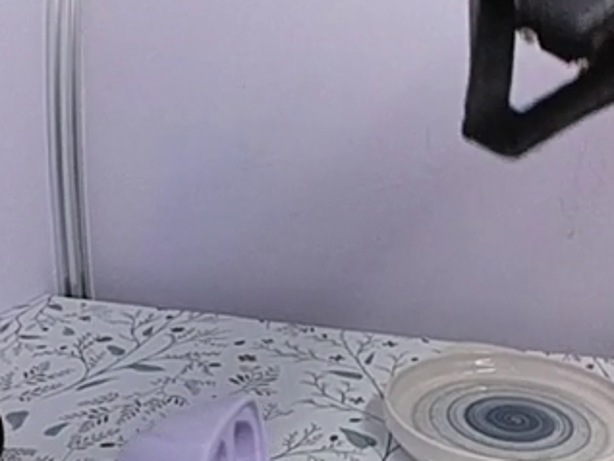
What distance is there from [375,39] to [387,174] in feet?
0.449

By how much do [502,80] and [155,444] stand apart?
133 mm

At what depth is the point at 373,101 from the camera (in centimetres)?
64.9

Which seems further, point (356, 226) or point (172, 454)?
point (356, 226)

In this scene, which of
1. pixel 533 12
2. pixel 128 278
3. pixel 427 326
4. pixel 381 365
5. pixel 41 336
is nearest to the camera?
pixel 533 12

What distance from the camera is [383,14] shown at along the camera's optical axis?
2.065 ft

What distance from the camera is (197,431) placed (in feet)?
0.256

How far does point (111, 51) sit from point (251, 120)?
0.199m

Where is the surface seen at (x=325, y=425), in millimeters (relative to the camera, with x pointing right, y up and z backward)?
(12, -136, -445)

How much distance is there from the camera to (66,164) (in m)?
0.759

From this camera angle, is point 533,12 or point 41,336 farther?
point 41,336

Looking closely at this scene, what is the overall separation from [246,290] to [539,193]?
332 millimetres

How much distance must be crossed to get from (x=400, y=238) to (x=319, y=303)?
0.379 ft

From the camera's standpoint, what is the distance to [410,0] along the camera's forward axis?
61.8 centimetres

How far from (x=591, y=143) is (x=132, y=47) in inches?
19.90

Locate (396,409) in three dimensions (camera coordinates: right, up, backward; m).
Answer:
(0.062, -0.124, -0.441)

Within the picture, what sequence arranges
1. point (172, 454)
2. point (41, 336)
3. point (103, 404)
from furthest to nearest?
point (41, 336) → point (103, 404) → point (172, 454)

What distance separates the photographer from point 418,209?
65.5 cm

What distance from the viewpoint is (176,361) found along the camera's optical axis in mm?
558

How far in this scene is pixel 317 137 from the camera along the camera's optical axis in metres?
0.672

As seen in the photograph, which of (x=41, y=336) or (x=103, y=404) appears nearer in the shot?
(x=103, y=404)

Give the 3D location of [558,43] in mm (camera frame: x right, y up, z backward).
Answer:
(49, 38, -121)

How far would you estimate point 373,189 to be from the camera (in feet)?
2.182
